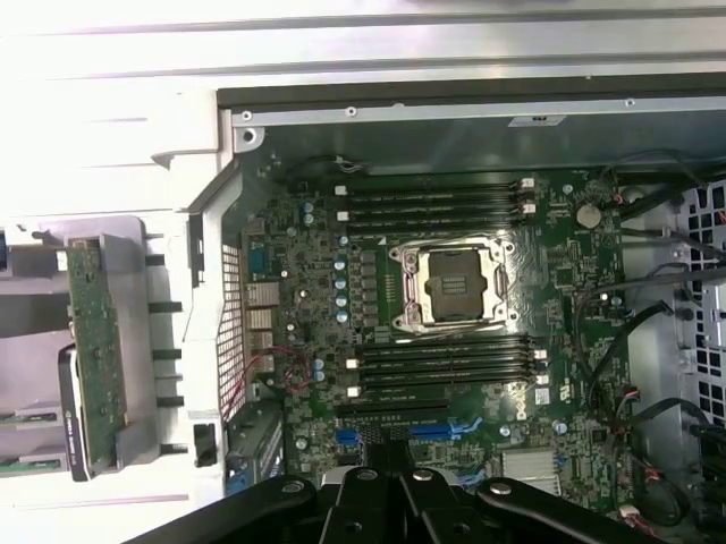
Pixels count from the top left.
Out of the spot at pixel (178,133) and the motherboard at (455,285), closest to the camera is the spot at pixel (178,133).
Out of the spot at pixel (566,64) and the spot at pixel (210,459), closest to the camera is the spot at pixel (210,459).
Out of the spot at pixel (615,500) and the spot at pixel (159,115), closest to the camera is the spot at pixel (159,115).
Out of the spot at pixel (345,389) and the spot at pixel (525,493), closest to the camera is the spot at pixel (525,493).
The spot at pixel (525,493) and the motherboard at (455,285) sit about 0.27 metres from each other.
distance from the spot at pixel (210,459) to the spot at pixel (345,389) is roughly 0.16 metres
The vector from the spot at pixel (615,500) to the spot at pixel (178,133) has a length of 0.42 metres.
